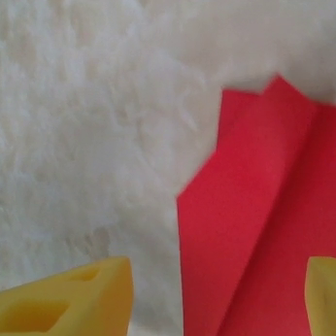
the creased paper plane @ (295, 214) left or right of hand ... right
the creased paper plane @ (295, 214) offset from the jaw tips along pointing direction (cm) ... 7.0
